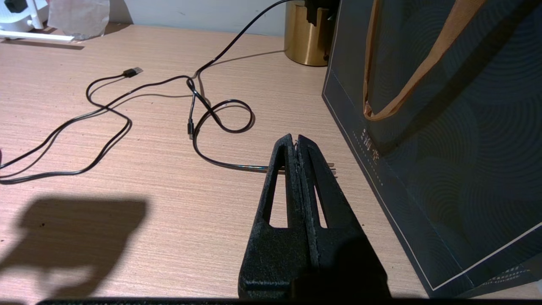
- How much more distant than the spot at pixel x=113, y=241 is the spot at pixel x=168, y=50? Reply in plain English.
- 252mm, approximately.
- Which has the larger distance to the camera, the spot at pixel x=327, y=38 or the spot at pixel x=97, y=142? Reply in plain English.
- That's the spot at pixel x=327, y=38.
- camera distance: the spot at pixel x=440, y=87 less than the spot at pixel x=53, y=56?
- yes
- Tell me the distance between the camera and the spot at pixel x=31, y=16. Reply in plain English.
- The depth is 525mm.
